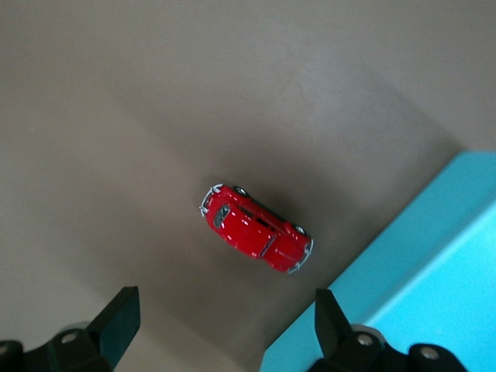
Which direction, left or right, aligns the end effector with the toy? Answer: right
Would a 43 millimetres advance of the TCP along its approach vector fall short of the toy? (yes/no) Answer: Yes.
by how far is the toy above or below the gripper axis in the wrist cam image
(in millimeters) A rough figure will do. Digits only. Positive means down. Answer: -13
